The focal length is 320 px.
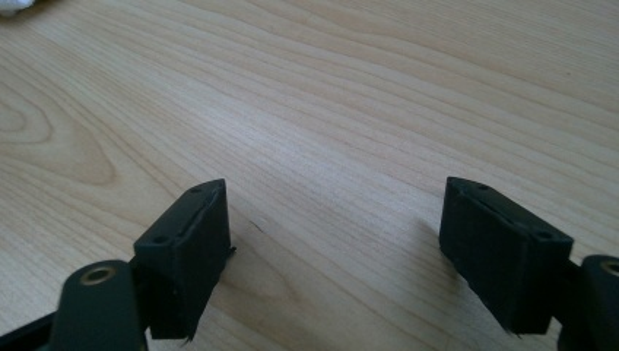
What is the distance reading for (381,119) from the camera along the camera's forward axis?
0.437 feet

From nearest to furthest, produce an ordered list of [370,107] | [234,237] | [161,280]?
[161,280] → [234,237] → [370,107]

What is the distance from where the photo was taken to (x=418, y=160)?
12.3 centimetres

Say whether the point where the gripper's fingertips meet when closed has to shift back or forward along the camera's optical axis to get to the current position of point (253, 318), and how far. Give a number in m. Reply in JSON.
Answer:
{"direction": "back", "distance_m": 0.018}

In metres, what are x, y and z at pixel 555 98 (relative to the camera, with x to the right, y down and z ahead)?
(0.110, -0.035, 0.140)

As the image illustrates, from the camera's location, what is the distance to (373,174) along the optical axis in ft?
0.39

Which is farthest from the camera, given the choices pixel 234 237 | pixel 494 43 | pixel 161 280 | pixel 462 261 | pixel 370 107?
pixel 494 43

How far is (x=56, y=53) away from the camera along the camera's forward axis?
151mm

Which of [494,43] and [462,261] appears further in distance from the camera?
[494,43]

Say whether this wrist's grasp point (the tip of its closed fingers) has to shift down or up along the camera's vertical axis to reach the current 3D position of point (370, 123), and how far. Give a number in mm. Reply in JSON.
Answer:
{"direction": "up", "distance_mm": 30}

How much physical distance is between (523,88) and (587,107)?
0.03 metres

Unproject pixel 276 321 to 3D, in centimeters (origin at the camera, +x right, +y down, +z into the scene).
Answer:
(-0.9, 4.3, 9.4)

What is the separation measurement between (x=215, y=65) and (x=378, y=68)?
0.08 meters

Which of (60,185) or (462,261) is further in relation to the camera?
(60,185)

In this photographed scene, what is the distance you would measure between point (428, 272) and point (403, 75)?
0.09 metres

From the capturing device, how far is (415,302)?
0.10 metres

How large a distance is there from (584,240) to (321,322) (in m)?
0.09

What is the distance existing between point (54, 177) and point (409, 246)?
13.1 centimetres

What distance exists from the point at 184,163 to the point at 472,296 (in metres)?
0.11

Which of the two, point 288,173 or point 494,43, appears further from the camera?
point 494,43

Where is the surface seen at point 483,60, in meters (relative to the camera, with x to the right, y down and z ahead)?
(0.085, -0.056, 0.152)

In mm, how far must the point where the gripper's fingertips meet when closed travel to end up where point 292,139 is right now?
31

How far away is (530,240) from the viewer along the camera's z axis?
0.200ft

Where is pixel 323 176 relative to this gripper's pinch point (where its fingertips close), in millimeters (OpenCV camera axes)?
(-3, -8, 7)

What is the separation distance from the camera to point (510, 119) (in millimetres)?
134

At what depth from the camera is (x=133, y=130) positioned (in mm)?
129

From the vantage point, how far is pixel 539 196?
116 mm
